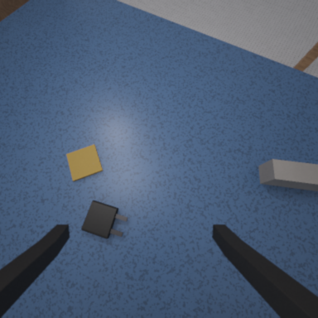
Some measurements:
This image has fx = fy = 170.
In camera coordinates, the spot at pixel (306, 179) has a depth of 263 millimetres.
Comparing the tile near (84, 162) and the charger near (102, 220), the smaller distance from the camera belongs to the charger.
The spot at pixel (226, 161) appears at a camera distance of 302 millimetres.
The spot at pixel (97, 315) and the block near (300, 175) differ in depth, and the closer of them is the spot at pixel (97, 315).
Between the spot at pixel (78, 281) and the spot at pixel (89, 155), the one that lies farther from the camera is the spot at pixel (89, 155).
The charger near (102, 220) and the spot at pixel (97, 315) are 120 millimetres apart.
The depth of the spot at pixel (86, 138) is 301 millimetres.
The estimated depth of the spot at pixel (238, 183) from the camera is 290 millimetres.
